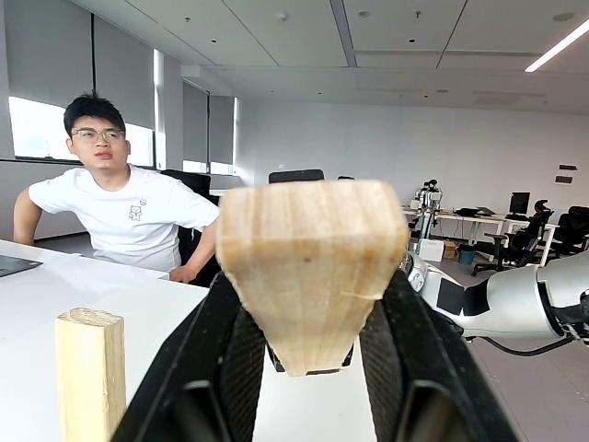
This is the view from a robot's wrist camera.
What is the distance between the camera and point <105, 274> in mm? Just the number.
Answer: 820
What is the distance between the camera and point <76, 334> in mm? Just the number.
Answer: 183
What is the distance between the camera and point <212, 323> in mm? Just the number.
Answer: 60
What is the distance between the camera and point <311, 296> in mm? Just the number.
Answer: 62
